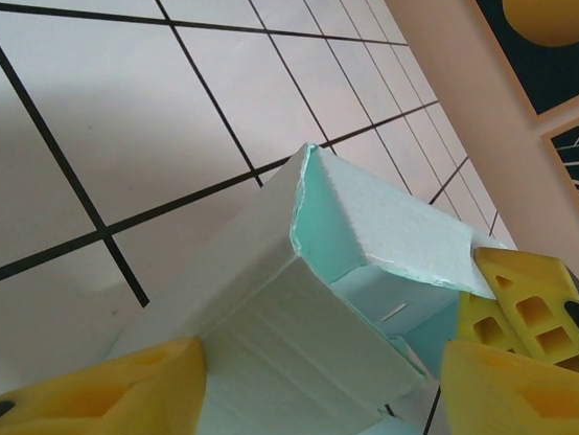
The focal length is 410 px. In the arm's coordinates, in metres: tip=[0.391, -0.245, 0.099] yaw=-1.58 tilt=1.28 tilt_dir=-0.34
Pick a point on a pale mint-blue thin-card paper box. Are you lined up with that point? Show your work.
Pale mint-blue thin-card paper box: at (290, 296)
Spot straight below the gripper: (323, 359)
Error right in the picture ≈ -0.018 m
Error up in the picture ≈ 0.007 m
Picture right, in the arm's axes = (cos(yaw), sin(yaw)) = (cos(-1.58), sin(-1.58)) = (-0.009, -1.000)
Picture up, in the arm's axes = (-sin(yaw), cos(yaw)) = (1.000, -0.009)
Move = error right × picture right + error up × picture up = -0.018 × (-0.009, -1.000) + 0.007 × (1.000, -0.009) = (0.007, 0.018) m
New position = tip + move = (0.391, -0.245) + (0.007, 0.018) = (0.398, -0.227) m
Length of the move = √(0.007² + 0.018²) = 0.019 m
Lined up (within 0.02 m)? 0.019 < 0.02, so yes
